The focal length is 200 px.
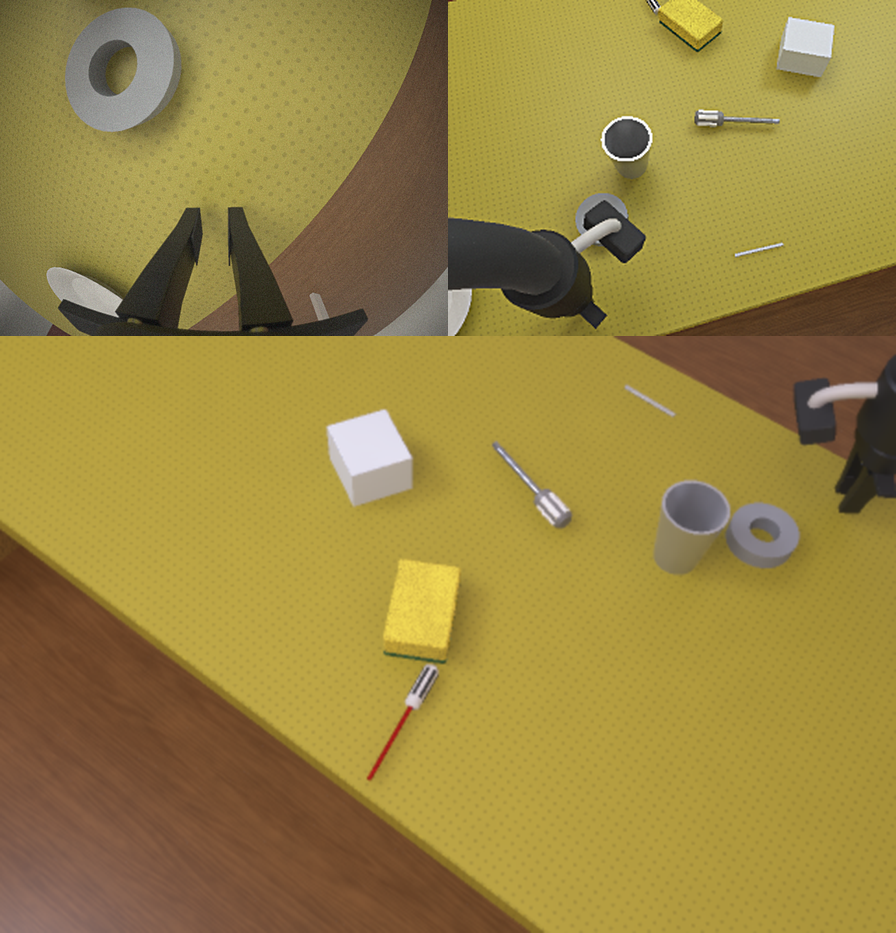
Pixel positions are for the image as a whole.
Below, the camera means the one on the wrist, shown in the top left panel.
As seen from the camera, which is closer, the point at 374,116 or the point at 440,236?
the point at 374,116

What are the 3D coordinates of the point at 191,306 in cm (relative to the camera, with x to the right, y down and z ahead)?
(-3.5, 14.9, 17.9)

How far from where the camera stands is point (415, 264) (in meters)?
1.342

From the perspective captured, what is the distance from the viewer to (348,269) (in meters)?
1.236

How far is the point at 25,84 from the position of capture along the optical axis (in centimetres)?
10.0

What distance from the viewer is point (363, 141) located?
4.72 inches

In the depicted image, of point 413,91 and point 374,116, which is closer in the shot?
point 374,116

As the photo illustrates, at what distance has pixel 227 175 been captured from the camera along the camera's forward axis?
12.8cm

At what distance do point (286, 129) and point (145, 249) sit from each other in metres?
0.142

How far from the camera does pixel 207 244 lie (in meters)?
0.147

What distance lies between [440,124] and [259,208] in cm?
176.1

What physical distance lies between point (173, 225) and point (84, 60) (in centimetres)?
12.5

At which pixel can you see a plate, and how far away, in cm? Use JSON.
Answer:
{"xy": [83, 290], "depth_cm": 17.6}

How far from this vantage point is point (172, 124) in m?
0.117

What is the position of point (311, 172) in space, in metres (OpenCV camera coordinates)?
(0.059, 0.003, 0.128)

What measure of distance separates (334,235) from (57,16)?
1429mm

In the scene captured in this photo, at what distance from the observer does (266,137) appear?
0.120 metres
